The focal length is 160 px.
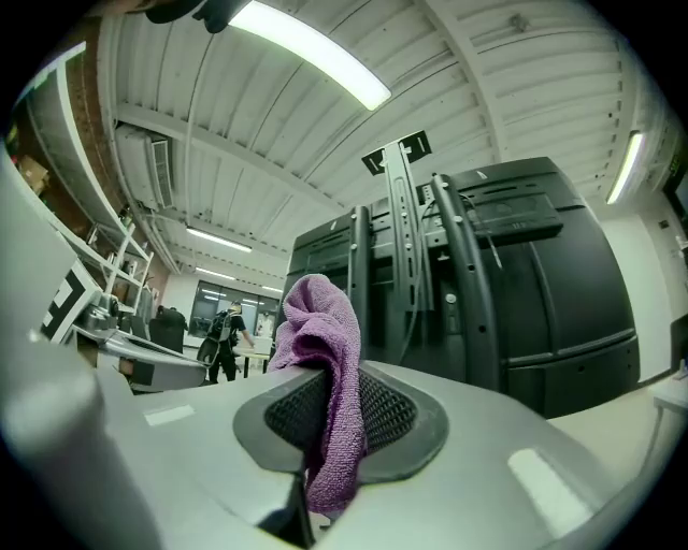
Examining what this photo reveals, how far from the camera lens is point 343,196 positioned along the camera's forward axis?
209.5 centimetres

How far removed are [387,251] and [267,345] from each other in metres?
2.746

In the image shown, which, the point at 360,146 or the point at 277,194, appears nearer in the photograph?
the point at 360,146

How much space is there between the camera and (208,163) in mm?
1457

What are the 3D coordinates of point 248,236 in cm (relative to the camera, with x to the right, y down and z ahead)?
(-200.3, -83.1, 311.8)

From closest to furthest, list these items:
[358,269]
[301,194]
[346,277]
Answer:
[358,269]
[346,277]
[301,194]

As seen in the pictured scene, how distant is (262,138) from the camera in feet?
4.223

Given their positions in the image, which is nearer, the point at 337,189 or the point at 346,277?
the point at 346,277

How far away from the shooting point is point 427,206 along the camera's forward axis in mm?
330

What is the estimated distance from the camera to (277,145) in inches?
54.68

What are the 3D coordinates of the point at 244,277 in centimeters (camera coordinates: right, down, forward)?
(-298.5, 4.4, 447.9)

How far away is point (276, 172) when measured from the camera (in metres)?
1.599

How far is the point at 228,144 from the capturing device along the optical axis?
4.006ft

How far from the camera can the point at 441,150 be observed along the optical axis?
1299 millimetres

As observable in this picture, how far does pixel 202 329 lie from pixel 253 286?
2.512 m

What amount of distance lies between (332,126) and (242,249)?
8.505ft

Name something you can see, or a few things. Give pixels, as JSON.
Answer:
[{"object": "cloth", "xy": [324, 356]}]

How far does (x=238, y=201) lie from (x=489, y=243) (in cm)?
291.4
